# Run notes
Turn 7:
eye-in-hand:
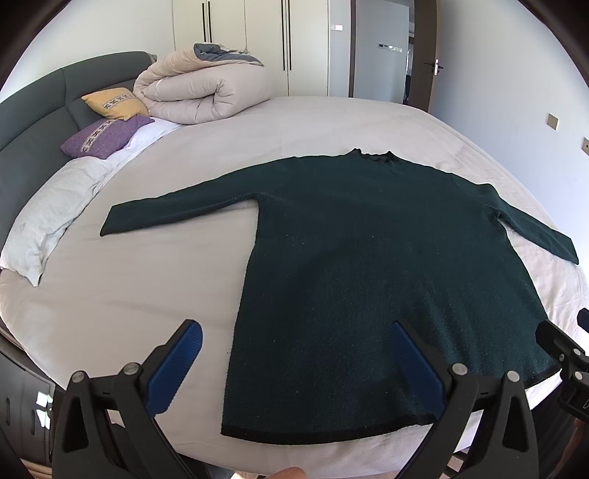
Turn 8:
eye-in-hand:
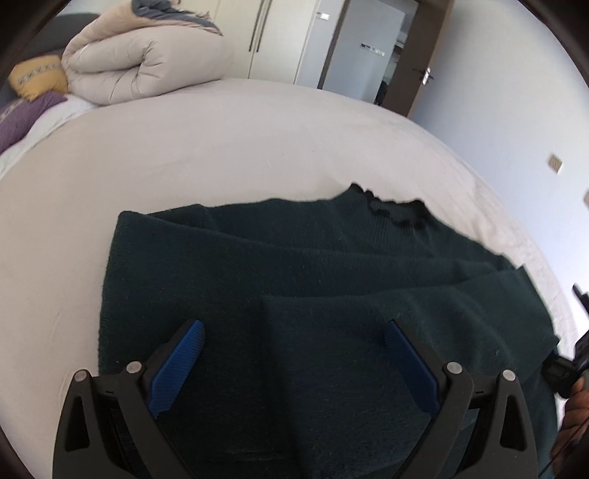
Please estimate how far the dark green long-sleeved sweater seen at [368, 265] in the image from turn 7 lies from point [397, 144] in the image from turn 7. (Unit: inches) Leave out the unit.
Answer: 19.2
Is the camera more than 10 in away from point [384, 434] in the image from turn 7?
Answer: no
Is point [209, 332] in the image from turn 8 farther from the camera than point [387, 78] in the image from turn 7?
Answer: no
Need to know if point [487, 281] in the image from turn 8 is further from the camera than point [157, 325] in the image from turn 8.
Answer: yes
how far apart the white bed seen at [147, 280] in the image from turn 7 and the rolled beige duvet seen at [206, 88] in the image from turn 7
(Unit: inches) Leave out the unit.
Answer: 36.1
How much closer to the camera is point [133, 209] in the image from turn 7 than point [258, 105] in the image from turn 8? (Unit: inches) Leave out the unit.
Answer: 2.4
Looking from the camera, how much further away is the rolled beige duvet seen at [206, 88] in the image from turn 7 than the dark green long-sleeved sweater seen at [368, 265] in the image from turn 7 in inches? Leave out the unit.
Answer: 18.4
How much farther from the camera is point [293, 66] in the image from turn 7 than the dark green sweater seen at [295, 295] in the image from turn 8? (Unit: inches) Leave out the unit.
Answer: 57.3
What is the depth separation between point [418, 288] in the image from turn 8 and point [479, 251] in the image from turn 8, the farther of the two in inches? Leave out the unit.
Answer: 2.6
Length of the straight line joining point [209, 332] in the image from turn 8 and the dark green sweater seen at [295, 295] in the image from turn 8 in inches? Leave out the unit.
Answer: 2.1
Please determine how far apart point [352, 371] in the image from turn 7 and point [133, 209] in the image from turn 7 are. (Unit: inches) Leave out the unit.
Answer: 18.8
